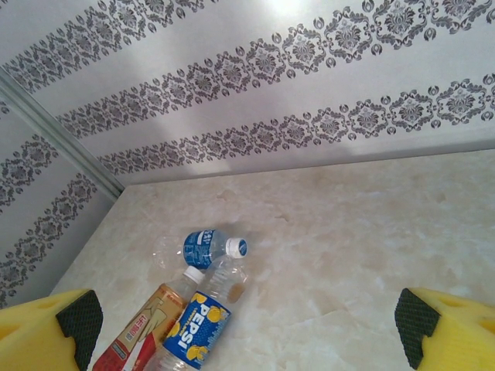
The horizontal offset in the image from the tool tip to the blue-labelled bottle seen at (206, 245) is 0.060 meters left.
Along where the gripper points, the separation between its tips and the blue-labelled bottle seen at (206, 245) is 0.306 meters.
